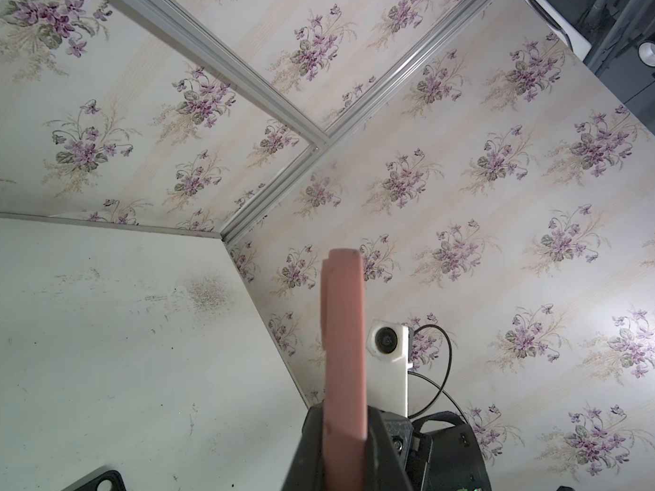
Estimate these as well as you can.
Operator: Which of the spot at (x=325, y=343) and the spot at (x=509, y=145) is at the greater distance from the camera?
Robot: The spot at (x=509, y=145)
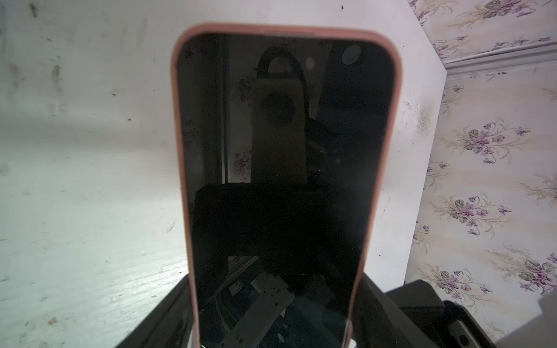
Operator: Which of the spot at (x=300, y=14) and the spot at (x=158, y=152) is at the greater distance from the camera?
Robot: The spot at (x=300, y=14)
